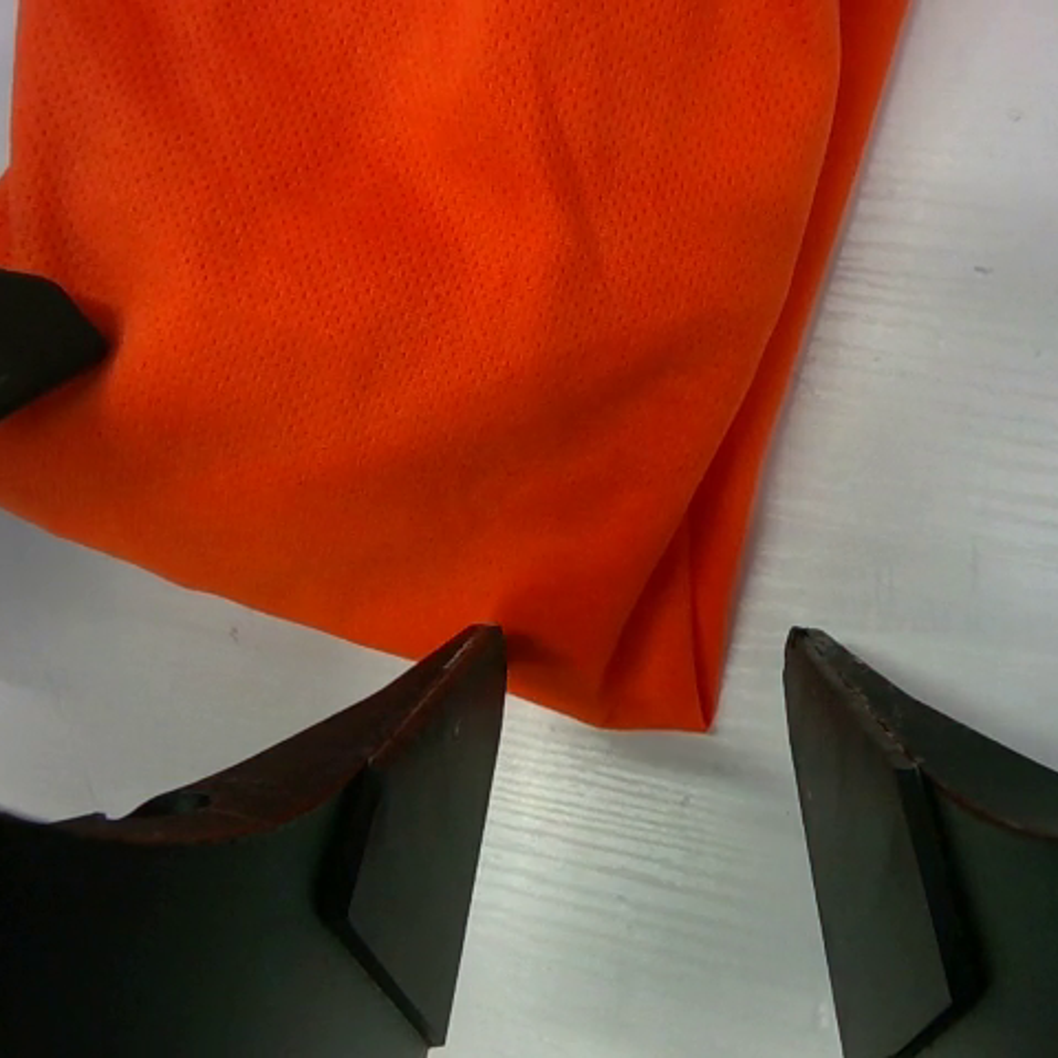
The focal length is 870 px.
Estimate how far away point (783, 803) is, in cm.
16.2
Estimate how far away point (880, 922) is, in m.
0.09
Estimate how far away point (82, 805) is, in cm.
20.7
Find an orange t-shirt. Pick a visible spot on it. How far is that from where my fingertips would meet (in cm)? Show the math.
Where the fingertips would meet: pixel (640, 647), depth ≈ 14.9 cm
Orange t-shirt: pixel (450, 276), depth ≈ 12.6 cm
Ahead = object depth - fingertip depth = 12.6 - 14.9 = -2.3 cm
Right of the fingertips ≈ -2.8 cm
Down from the fingertips ≈ -5.7 cm
Straight-line distance = sqrt(ahead^2 + right^2 + down^2) = sqrt((-2.3)^2 + (-2.8)^2 + (-5.7)^2) = 6.8 cm
